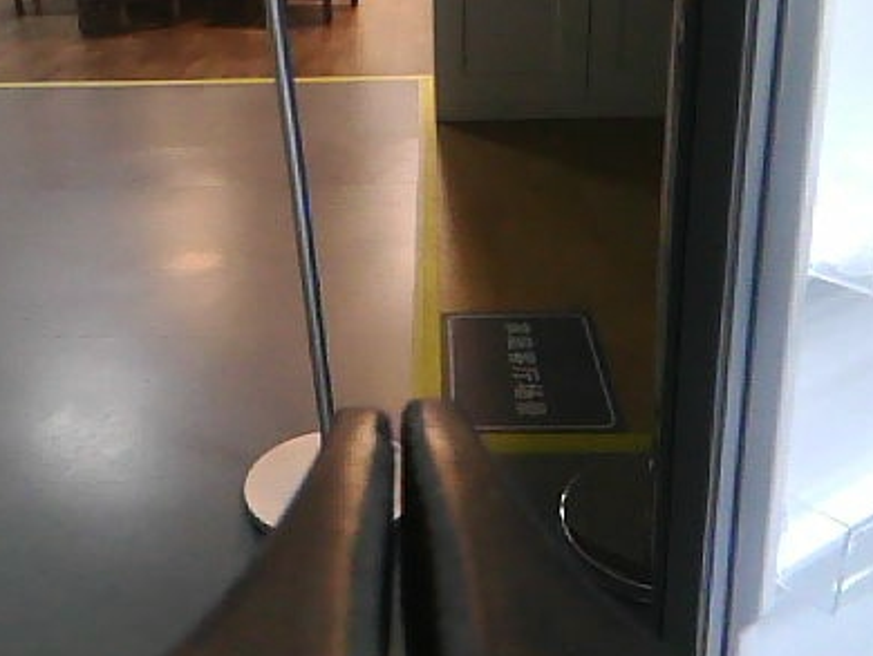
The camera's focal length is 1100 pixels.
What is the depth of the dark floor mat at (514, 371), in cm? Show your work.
Real span ≈ 28.8 cm
Opposite edges: (446, 371), (605, 371)
Apparent span = 605 - 446 = 159 px
Depth = focal length · real span / apparent span = 1100 · 28.8 / 159 = 199.2 cm
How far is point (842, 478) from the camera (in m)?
0.93
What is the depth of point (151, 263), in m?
2.58
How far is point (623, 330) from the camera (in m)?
2.15
